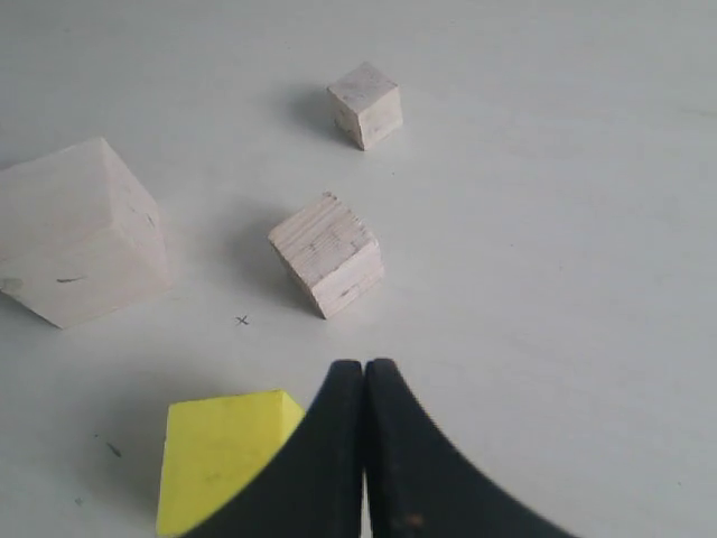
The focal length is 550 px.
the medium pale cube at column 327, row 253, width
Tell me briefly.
Maybe 0.052 m.
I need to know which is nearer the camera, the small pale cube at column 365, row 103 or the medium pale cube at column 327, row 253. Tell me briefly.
The medium pale cube, it seems.
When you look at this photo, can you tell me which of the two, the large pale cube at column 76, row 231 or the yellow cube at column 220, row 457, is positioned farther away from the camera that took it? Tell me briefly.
That would be the large pale cube.
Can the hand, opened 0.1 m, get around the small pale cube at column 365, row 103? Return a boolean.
true
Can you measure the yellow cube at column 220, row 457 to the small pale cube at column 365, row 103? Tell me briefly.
I get 0.251 m.
